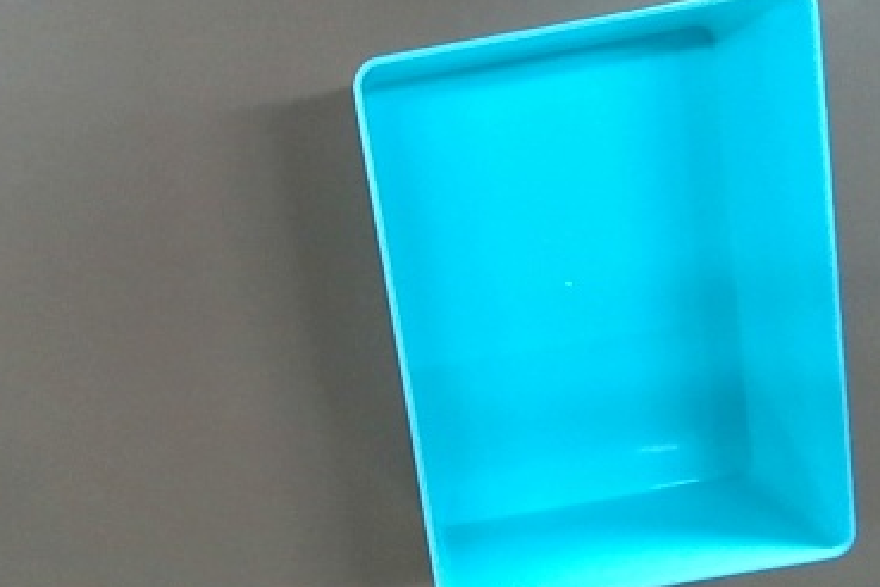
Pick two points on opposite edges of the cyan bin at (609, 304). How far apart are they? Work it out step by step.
Actual size: about 25.5 cm
Edges: (396, 342), (836, 268)
Size in pixels = sqrt((836 - 396)^2 + (342 - 268)^2) = 446 px
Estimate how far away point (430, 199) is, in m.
0.585
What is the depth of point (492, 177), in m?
0.583
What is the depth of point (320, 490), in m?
0.616
